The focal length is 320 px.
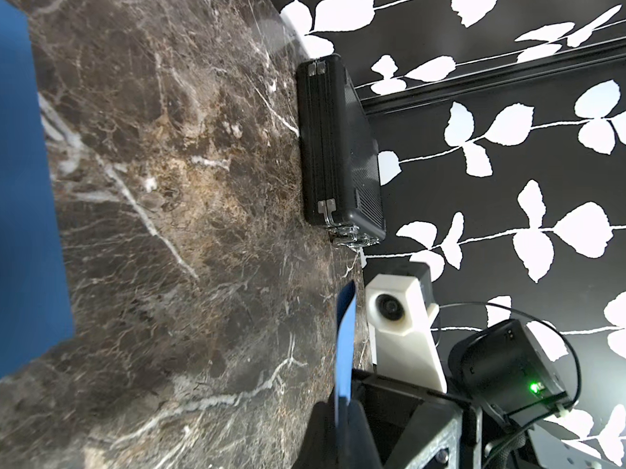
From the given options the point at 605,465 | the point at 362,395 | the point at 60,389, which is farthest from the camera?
the point at 605,465

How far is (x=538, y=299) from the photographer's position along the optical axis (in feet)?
2.119

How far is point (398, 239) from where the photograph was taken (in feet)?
2.468

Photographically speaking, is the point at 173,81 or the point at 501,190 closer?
the point at 173,81

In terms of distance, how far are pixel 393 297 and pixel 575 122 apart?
0.707 m

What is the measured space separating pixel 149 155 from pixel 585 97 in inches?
32.02

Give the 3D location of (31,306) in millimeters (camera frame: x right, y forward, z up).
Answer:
(-102, 127, -25)

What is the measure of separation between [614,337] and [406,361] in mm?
693

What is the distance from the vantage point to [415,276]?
0.614 feet

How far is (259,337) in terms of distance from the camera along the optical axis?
0.273 m

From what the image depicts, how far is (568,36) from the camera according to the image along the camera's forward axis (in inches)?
21.68

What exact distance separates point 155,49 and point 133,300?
0.136 meters

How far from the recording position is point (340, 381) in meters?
0.093

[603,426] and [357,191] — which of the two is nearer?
[357,191]

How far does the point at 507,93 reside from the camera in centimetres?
66.4

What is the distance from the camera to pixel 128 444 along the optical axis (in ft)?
0.514

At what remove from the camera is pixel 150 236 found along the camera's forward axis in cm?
18.0

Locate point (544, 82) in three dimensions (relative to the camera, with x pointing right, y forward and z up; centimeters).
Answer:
(49.6, 63.8, 30.5)

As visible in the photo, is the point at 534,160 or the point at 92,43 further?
the point at 534,160

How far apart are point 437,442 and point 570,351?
63.7 centimetres

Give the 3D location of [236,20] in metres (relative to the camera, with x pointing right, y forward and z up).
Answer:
(-0.066, 0.294, 0.180)

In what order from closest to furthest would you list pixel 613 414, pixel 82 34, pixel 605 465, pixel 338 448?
pixel 338 448 → pixel 82 34 → pixel 605 465 → pixel 613 414

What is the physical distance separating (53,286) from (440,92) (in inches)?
29.75
